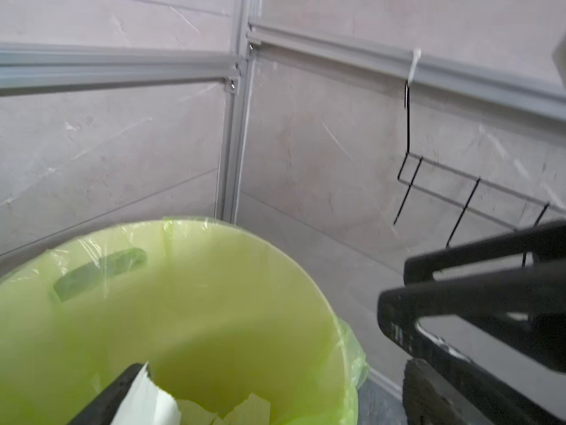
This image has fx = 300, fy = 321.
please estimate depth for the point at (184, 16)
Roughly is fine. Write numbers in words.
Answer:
Forty-two centimetres.
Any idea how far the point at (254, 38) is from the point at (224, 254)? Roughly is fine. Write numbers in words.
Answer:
Thirty-five centimetres.
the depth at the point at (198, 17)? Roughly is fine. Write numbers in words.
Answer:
Forty-four centimetres.
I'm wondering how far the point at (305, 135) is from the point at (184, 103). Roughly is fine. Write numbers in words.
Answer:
Twenty-one centimetres.
